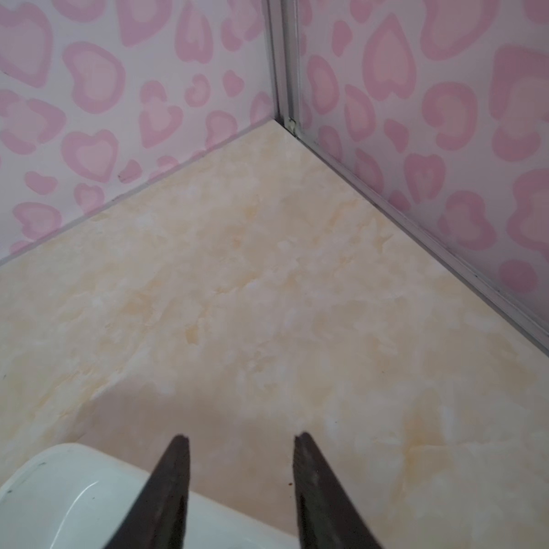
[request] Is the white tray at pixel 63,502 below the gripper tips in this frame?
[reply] Yes.
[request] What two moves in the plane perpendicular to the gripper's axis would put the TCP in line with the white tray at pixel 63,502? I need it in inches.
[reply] You'd move 5.5 inches to the left and 7.0 inches down.
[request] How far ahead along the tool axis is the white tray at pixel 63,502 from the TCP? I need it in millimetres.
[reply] 85 millimetres forward.
